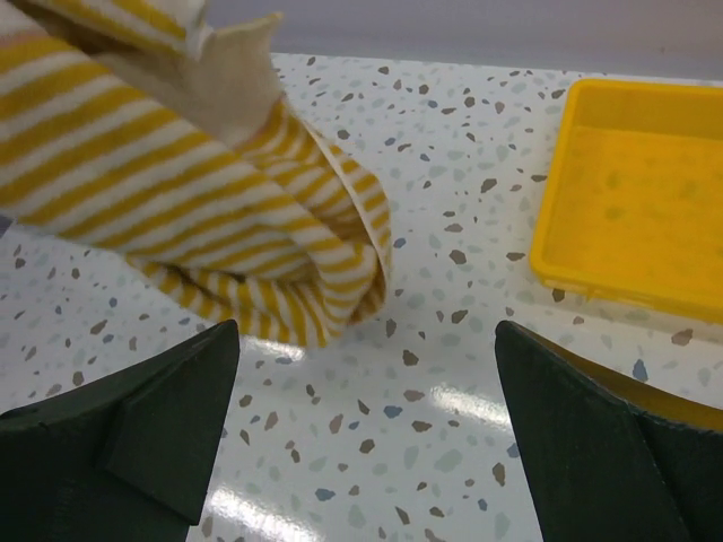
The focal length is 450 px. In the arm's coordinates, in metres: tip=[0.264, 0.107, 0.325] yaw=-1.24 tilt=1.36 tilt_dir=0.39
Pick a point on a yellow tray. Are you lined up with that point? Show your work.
Yellow tray: pixel (628, 232)
Going straight down, the gripper lands at: (446, 444)
Offset right in the picture ≈ 0.207 m
Offset up in the picture ≈ 0.207 m
Picture right, in the arm's axes = (cos(yaw), sin(yaw)) = (cos(-1.24), sin(-1.24)) = (0.325, -0.946)
Picture up, in the arm's axes = (-sin(yaw), cos(yaw)) = (0.946, 0.325)
Move = offset right * picture right + offset up * picture up = 0.207 * (0.325, -0.946) + 0.207 * (0.946, 0.325) = (0.263, -0.129) m
Target = tip + move = (0.264, 0.107) + (0.263, -0.129) = (0.527, -0.022) m
Distance to move = sqrt(0.263^2 + (-0.129)^2) = 0.293 m
Lined up (within 0.02 m)? 0.293 >= 0.02, so no
